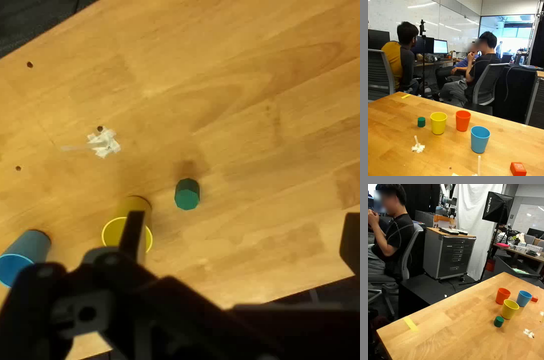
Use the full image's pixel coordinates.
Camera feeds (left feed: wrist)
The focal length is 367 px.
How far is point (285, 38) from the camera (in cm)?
48.9
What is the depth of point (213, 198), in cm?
61.0
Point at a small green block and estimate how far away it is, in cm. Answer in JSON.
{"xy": [187, 195], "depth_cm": 56.3}
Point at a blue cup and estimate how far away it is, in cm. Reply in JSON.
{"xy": [25, 250], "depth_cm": 59.8}
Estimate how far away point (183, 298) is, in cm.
9.0
